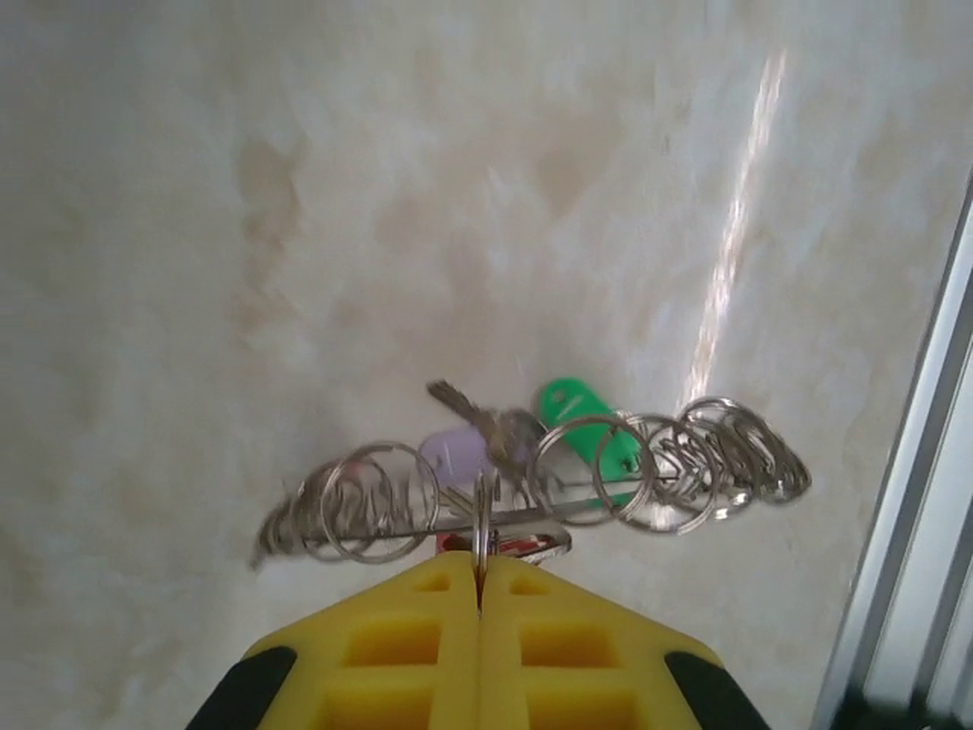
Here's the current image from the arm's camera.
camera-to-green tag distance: 245 millimeters
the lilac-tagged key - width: 24 millimeters
